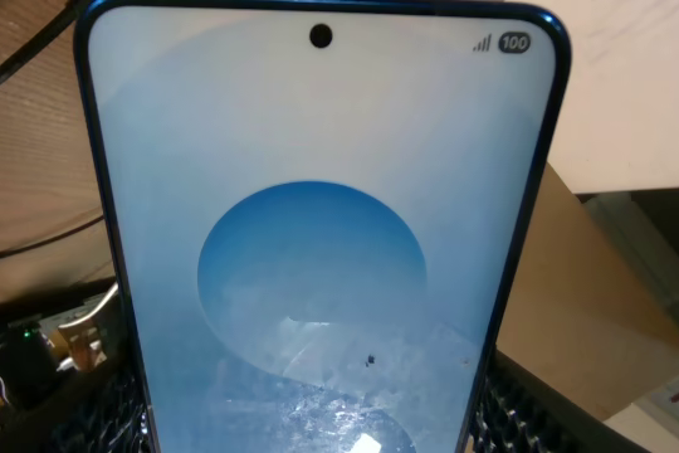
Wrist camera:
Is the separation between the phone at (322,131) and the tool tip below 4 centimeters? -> no
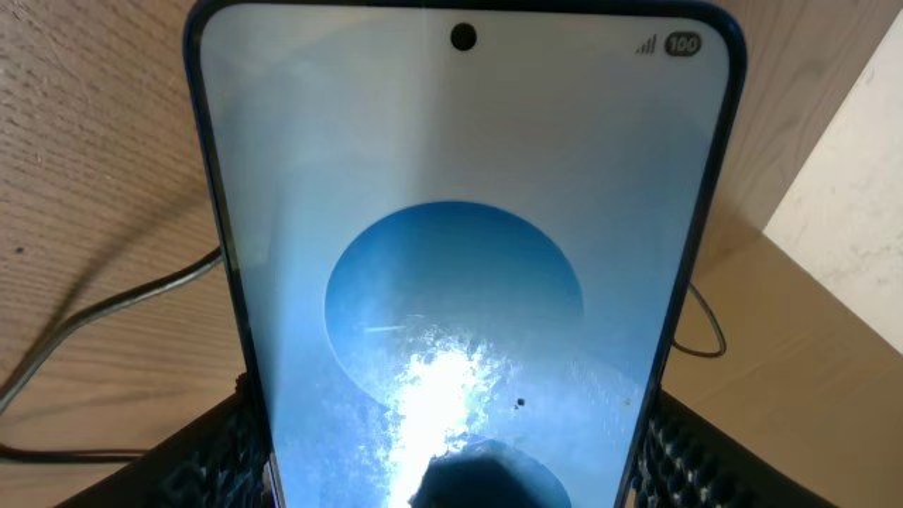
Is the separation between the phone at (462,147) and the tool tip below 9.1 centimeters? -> yes
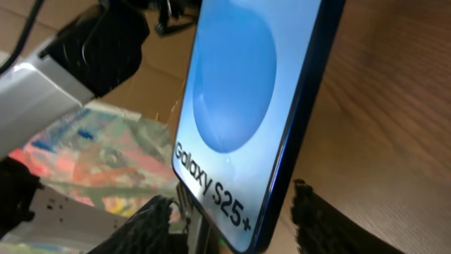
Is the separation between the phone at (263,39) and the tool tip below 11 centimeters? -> yes
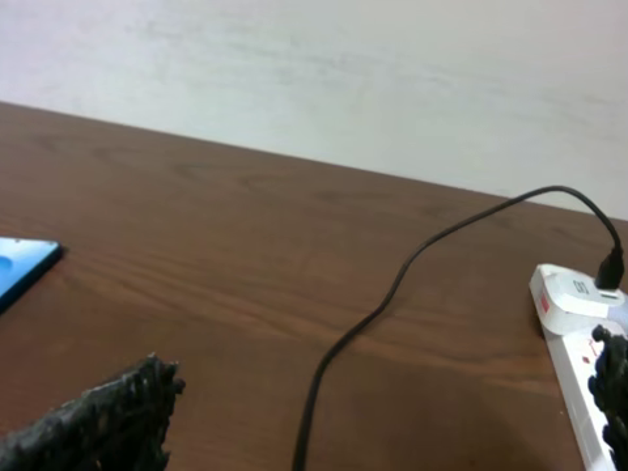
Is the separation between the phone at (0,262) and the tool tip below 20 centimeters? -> no
